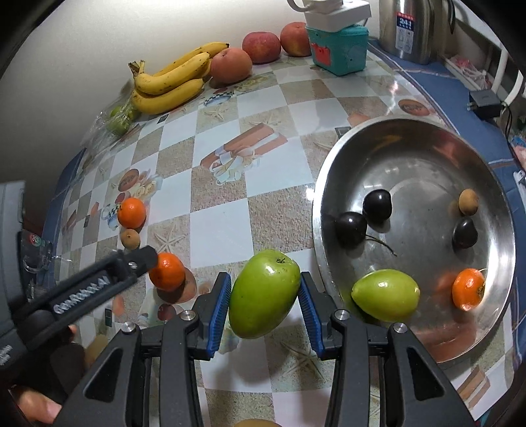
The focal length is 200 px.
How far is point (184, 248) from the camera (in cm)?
19.7
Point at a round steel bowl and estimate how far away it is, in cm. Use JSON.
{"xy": [320, 184], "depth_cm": 14.7}
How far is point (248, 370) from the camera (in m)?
0.14
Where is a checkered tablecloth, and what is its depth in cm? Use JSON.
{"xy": [220, 227], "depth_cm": 19.4}
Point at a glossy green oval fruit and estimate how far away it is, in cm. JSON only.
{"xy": [264, 297], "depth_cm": 9.9}
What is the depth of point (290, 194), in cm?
18.6
